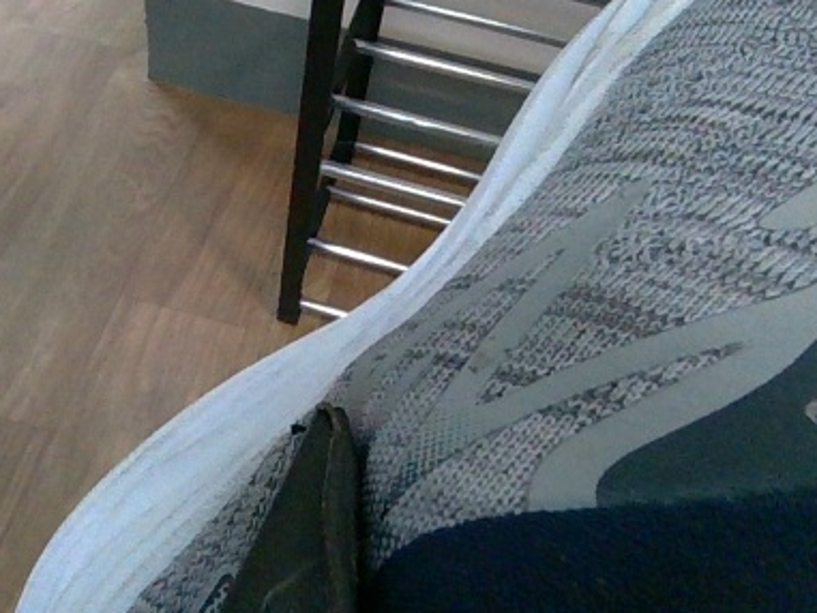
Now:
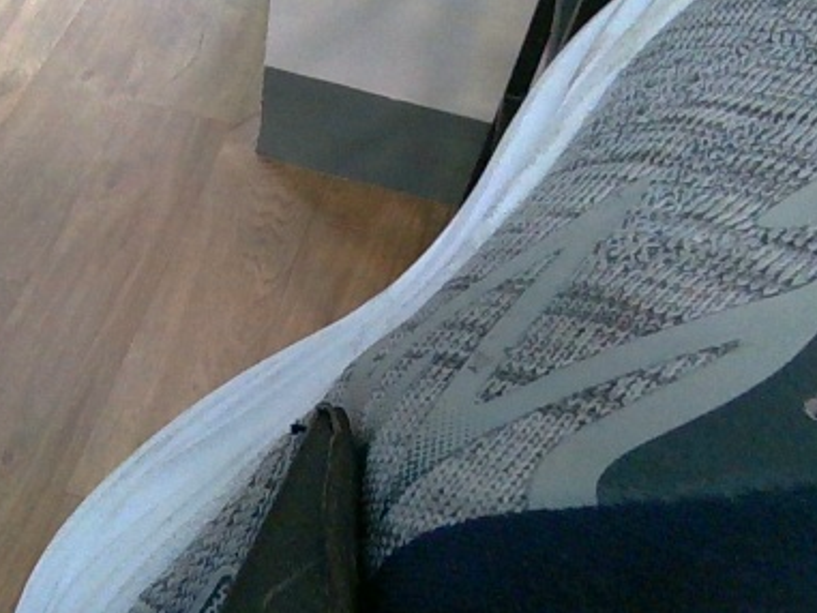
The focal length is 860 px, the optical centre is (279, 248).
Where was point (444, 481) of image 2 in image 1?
on the gripper
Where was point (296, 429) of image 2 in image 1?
on the gripper
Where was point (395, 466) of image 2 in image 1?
on the gripper
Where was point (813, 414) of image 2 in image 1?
on the gripper
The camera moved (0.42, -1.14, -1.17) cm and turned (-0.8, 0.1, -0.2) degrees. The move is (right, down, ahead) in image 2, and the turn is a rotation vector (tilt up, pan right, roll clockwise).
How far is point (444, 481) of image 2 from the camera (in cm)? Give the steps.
In image 1: it moves with the camera, so can't triangulate
Estimated depth ~ 7.4 cm
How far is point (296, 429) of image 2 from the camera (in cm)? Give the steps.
In image 1: it moves with the camera, so can't triangulate
Estimated depth ~ 9.7 cm
